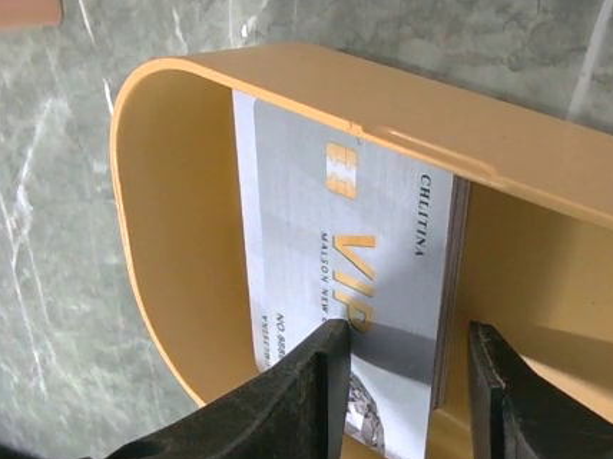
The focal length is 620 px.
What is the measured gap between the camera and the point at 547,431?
73 millimetres

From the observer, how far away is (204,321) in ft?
0.63

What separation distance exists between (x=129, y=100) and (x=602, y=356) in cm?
12.2

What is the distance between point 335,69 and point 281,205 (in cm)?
3.3

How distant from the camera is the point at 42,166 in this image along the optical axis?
31.6 centimetres

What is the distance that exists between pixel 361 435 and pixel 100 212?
17.4 cm

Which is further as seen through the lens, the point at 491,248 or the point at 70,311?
the point at 70,311

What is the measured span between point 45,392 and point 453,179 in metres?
0.40

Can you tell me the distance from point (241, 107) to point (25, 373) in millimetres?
387

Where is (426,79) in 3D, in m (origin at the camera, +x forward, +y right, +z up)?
(0.138, 0.027, 0.034)

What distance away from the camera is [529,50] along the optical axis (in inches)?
4.86

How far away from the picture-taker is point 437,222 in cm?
12.3

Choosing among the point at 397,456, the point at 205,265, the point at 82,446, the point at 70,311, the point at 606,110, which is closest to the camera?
the point at 606,110

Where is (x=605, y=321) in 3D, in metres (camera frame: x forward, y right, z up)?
(0.126, 0.065, -0.020)

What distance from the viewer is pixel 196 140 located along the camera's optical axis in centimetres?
17.0

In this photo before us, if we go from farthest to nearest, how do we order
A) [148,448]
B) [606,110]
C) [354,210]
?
[354,210], [606,110], [148,448]

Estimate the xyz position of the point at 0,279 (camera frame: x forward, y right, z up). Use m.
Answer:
(0.422, -0.183, -0.032)

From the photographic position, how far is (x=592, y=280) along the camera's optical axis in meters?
0.12

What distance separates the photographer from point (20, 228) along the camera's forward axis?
363 mm

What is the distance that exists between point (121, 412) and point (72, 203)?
4.99 inches

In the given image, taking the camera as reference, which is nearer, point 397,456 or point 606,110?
point 606,110

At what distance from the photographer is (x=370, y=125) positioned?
0.11 metres

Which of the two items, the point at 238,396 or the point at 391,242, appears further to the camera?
the point at 391,242
